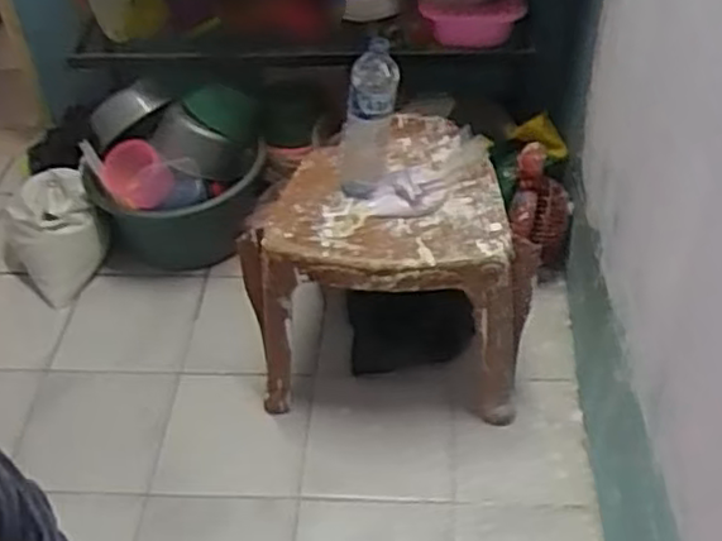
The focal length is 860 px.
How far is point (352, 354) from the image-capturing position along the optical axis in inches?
87.35

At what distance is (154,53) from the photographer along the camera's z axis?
209.4 centimetres

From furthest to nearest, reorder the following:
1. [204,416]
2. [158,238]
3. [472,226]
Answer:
[158,238], [204,416], [472,226]

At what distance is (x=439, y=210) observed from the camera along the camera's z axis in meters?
1.762

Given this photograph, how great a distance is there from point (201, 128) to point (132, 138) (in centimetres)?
16.9

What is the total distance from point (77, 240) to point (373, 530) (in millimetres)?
1055

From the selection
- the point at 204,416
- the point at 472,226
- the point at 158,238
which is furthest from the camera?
the point at 158,238

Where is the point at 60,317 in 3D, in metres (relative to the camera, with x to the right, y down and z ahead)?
(-0.781, 0.123, 2.261)

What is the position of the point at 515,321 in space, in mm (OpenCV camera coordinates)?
(312, 104, 1734)

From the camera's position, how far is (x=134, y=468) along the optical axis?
1850 millimetres

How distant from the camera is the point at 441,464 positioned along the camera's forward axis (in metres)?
1.819

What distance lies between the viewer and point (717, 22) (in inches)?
64.31

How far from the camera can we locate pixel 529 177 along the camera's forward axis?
7.114 feet

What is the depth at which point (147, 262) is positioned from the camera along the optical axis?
219.8 centimetres

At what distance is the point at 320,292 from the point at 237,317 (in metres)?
0.231

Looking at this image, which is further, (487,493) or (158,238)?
(158,238)

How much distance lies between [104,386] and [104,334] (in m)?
0.237

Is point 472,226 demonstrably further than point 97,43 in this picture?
No

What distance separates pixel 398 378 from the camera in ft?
6.921

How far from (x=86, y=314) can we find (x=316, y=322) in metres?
0.593

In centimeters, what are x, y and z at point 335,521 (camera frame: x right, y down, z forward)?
(-5.0, 50.2, 172.6)

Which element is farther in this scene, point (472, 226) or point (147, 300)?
point (147, 300)

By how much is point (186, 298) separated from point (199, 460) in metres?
0.520
